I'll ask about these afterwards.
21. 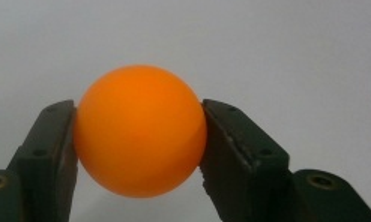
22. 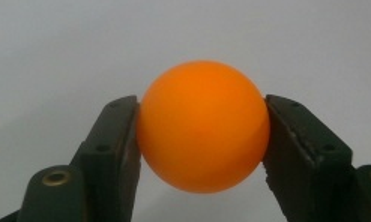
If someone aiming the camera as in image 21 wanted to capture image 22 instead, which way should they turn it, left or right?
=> Left
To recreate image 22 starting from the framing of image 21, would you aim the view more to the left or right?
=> Left
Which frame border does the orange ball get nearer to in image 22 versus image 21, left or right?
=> Right
